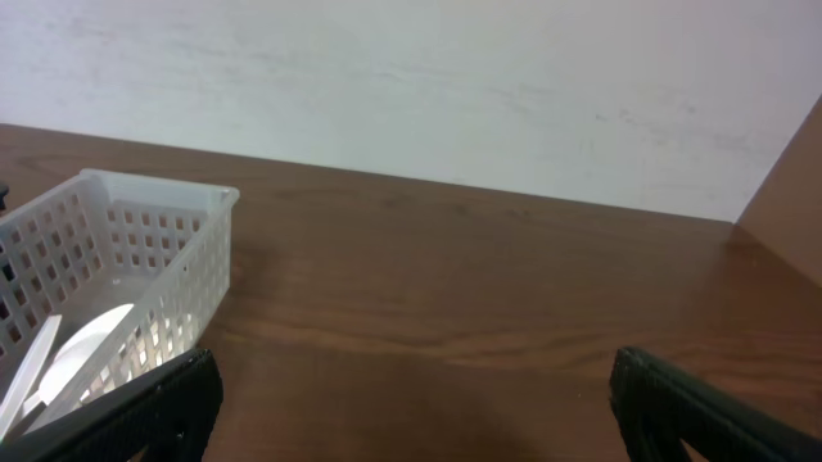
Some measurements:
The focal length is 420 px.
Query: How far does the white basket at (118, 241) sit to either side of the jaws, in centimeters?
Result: 23.9 cm left.
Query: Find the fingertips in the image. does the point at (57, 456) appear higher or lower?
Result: Lower.
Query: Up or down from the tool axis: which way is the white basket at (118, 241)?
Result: Down.
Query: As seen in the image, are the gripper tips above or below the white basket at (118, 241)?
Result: Below.
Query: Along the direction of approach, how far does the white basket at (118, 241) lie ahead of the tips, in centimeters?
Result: Approximately 23.2 cm.
